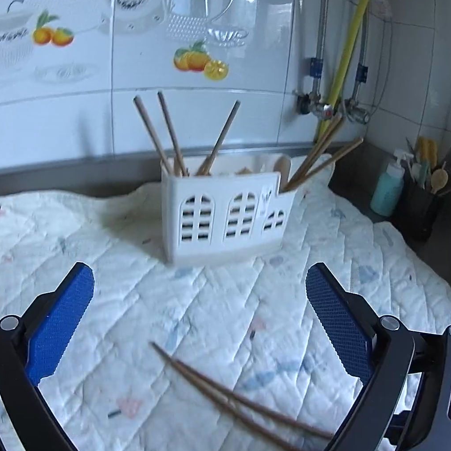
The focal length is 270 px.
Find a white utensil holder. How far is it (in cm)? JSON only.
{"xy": [228, 215], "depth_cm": 35.4}
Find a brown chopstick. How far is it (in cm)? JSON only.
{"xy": [149, 129], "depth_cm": 32.8}
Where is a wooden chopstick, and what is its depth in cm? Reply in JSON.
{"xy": [181, 167], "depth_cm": 36.3}
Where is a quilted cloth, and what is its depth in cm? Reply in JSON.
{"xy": [242, 321], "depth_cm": 29.9}
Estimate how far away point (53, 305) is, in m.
0.077
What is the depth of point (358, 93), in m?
0.522
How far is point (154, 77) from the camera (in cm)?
40.7
